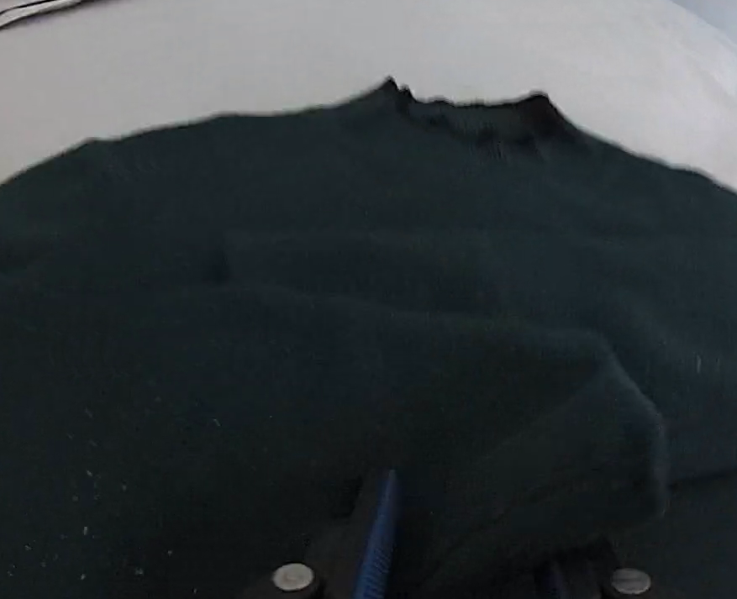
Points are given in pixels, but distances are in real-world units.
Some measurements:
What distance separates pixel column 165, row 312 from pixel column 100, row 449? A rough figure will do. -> Roughly 52 millimeters.
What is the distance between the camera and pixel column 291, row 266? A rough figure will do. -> Roughly 183 millimeters.
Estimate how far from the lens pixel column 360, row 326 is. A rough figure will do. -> Roughly 168 millimeters.
